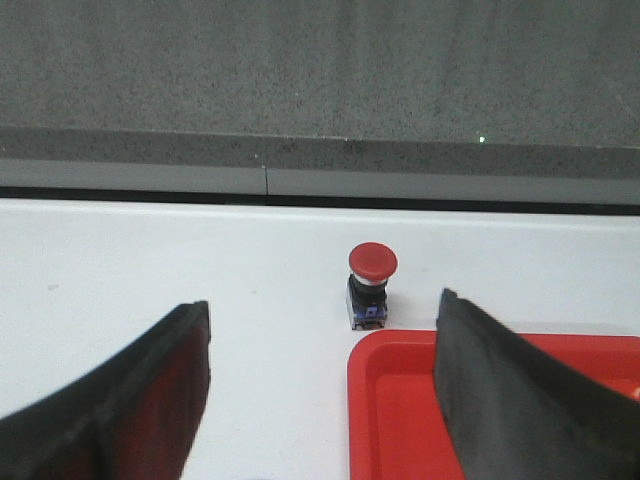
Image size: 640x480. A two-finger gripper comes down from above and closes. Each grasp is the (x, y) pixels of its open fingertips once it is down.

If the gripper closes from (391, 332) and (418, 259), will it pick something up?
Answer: No

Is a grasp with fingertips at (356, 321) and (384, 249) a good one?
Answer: Yes

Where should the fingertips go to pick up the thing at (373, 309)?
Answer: [[334, 276], [406, 288]]

